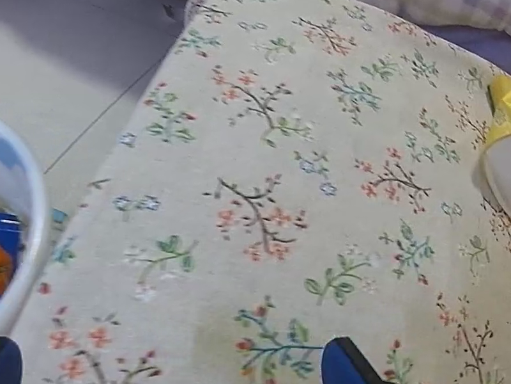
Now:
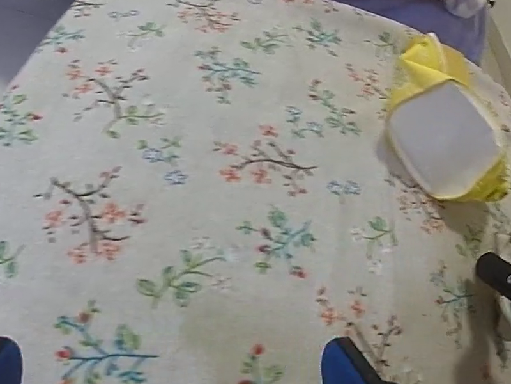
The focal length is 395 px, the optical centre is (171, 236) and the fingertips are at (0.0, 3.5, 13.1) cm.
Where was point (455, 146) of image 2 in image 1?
out of view
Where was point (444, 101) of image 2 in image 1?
out of view
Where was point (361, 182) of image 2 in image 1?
[463, 204]
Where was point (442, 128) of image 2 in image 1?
out of view
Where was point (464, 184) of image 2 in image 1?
out of view
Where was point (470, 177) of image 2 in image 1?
out of view
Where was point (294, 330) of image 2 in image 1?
[422, 329]
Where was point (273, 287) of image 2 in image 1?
[406, 291]
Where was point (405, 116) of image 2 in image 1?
[500, 151]
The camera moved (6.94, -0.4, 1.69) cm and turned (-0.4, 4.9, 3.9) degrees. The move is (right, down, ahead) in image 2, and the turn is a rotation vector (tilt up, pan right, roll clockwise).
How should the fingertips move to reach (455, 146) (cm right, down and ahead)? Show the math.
In image 1: out of view, so can't triangulate
Estimated depth: about 20.0 cm
Right of the camera: about 18.3 cm
Down from the camera: about -5.8 cm
From the fingertips = (right, down, depth) - fingertips = (18.3, -5.8, 20.0) - (0.0, 3.5, 13.1) = (18.3, -9.3, 6.9) cm
Would the fingertips close on that exact spot? no
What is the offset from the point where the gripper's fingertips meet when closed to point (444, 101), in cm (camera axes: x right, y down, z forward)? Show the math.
In image 1: out of view, so can't triangulate
Estimated depth: about 18.9 cm
Right of the camera: about 16.8 cm
Down from the camera: about -8.3 cm
From the fingertips = (right, down, depth) - fingertips = (16.8, -8.3, 18.9) - (0.0, 3.5, 13.1) = (16.8, -11.8, 5.8) cm
Would the fingertips close on that exact spot? no
